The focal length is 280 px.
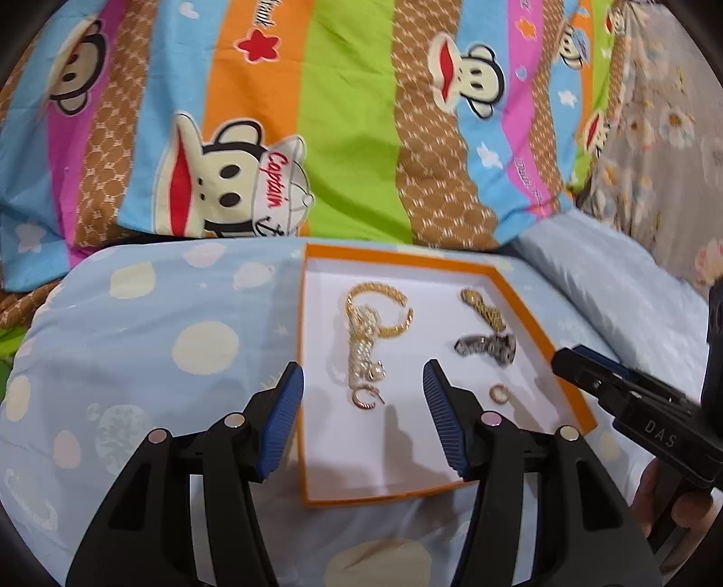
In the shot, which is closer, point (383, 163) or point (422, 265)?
point (422, 265)

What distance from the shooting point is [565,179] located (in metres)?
0.549

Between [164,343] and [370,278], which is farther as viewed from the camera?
[370,278]

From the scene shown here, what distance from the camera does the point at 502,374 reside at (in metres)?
0.203

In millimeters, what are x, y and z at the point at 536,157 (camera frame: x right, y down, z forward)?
(420, -326, 513)

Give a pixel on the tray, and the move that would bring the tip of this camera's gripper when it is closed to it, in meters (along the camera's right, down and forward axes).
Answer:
(474, 406), offset (0.038, 0.003, -0.048)

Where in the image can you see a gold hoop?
(365, 398)

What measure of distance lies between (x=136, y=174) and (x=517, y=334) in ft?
1.610

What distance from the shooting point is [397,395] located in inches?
6.82

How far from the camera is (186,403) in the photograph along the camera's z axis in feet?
0.440

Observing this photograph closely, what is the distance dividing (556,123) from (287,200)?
74.0 centimetres

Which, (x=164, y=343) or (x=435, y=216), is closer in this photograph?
(x=164, y=343)

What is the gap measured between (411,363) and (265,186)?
268 mm

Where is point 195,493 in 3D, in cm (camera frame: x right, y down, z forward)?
(-8.5, 10.3, 9.6)

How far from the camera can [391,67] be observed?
337 mm

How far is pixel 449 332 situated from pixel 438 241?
180mm

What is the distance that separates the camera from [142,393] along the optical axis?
0.127m

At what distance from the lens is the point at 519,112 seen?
1.512 ft

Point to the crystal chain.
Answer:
(361, 357)

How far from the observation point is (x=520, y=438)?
2.48 inches

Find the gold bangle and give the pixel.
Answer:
[384, 312]
